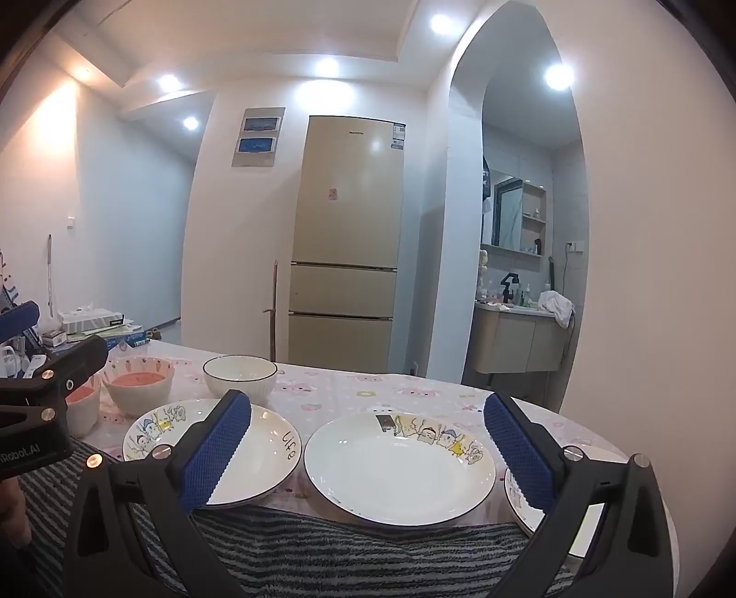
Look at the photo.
Prompt: Say the depth of pixel (x=154, y=349). Answer in a sentence.
Response: Pixel (x=154, y=349) sits about 0.54 meters away.

Prompt: Tell me the distance from the viewpoint to pixel (x=324, y=239). Answer in a sentence.
Response: The camera is 1.33 meters from pixel (x=324, y=239).

Prompt: Give me the range from the camera to pixel (x=383, y=359). Answer in a sentence.
Response: It's roughly 1.44 meters from the lens.

Prompt: Please identify which of pixel (x=523, y=133) and pixel (x=177, y=211) is nearest the camera. Answer in a sentence.
Response: Pixel (x=523, y=133) sits closer.

Prompt: Work out whether pixel (x=349, y=225) or pixel (x=189, y=116) is the more distant one. Tell me briefly.
Response: Farther: pixel (x=189, y=116)

